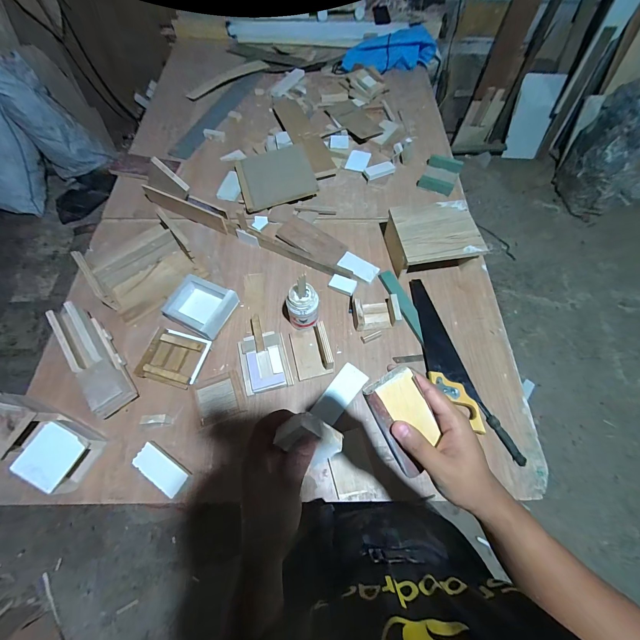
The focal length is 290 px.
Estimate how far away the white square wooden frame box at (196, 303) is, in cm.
78.0
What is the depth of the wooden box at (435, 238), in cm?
85.7
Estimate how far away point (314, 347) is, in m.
0.698
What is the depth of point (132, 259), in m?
0.778
